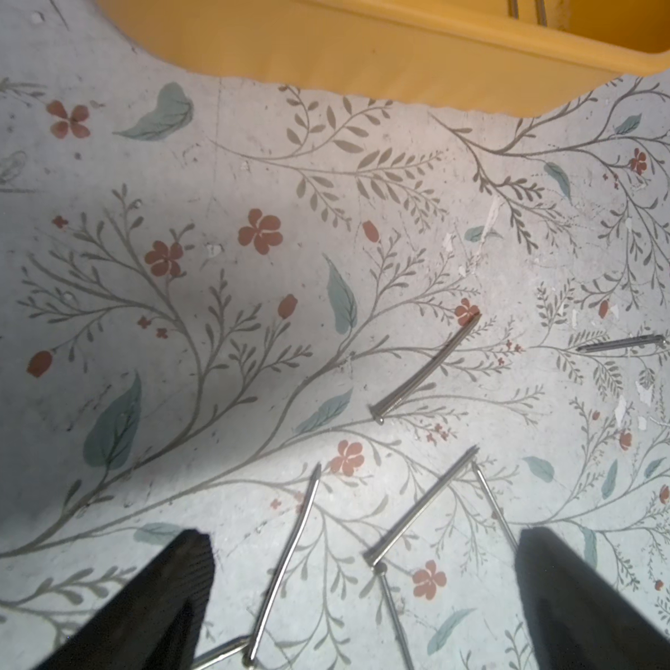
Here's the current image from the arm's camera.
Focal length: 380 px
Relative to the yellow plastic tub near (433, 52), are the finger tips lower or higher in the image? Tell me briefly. The finger tips are lower in the image.
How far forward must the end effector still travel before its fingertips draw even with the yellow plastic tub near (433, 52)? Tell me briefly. Roughly 0.091 m.
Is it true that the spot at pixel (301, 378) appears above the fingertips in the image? Yes.
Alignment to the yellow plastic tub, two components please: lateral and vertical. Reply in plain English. 0.025 m to the right and 0.110 m up in the gripper's frame.
